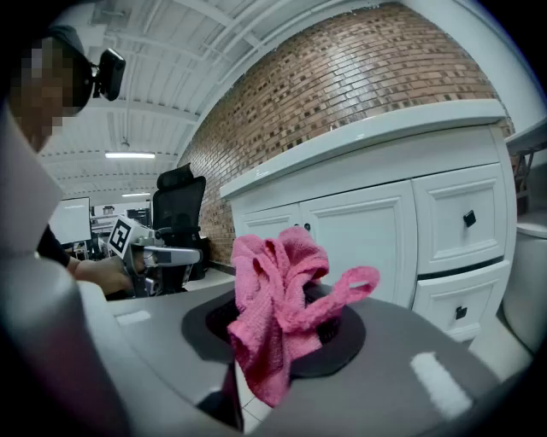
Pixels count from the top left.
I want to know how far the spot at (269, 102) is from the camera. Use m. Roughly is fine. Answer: 0.92 m
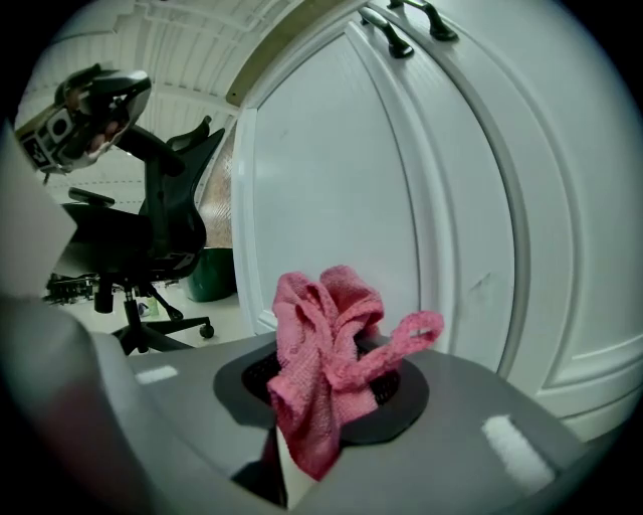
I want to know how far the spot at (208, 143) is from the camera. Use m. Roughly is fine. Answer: 0.54 m
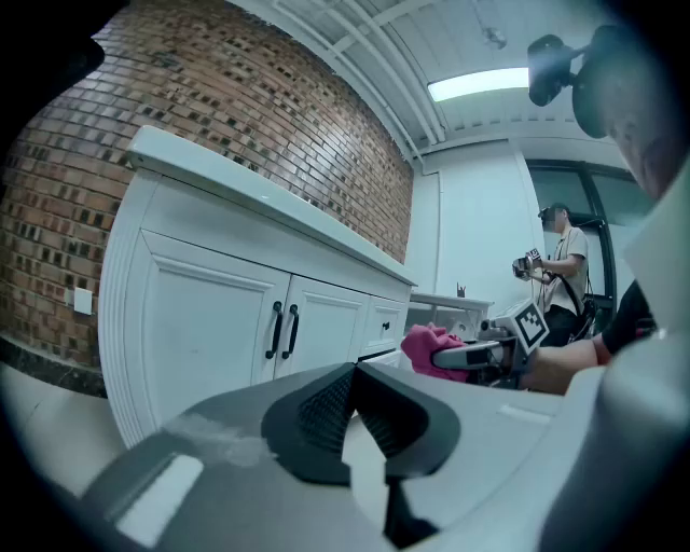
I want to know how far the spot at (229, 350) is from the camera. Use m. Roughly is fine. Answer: 0.25 m
